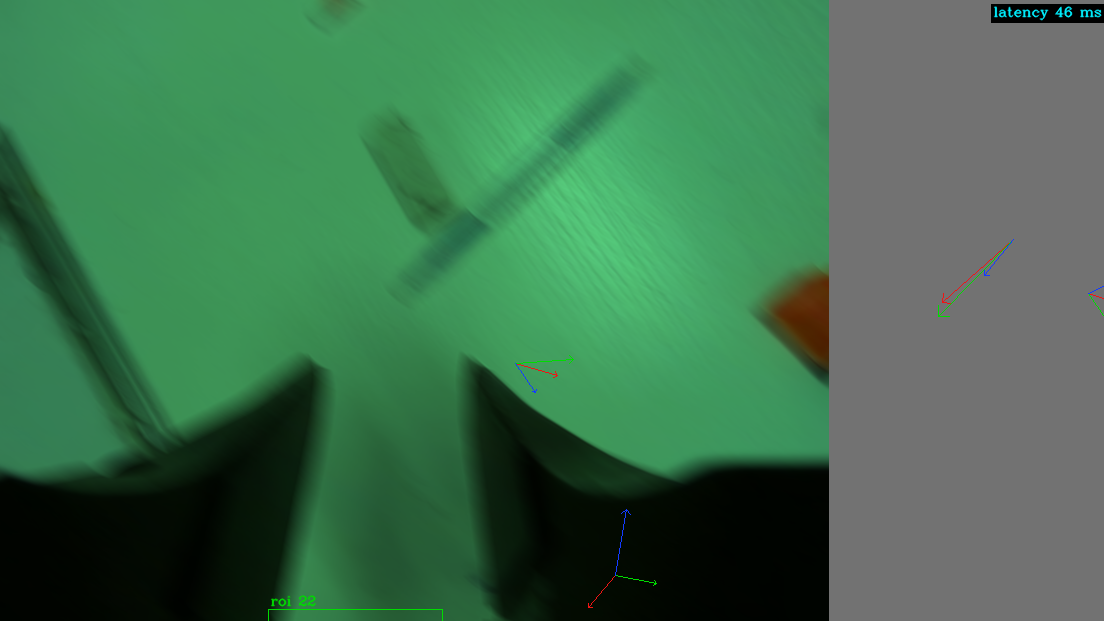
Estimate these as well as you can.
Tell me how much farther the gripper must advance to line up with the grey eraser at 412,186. 11.6 cm.
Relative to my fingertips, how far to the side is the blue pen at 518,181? Right 5.4 cm.
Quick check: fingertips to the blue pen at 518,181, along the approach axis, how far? 11.6 cm.
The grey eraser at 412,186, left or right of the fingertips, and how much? Right 0.4 cm.
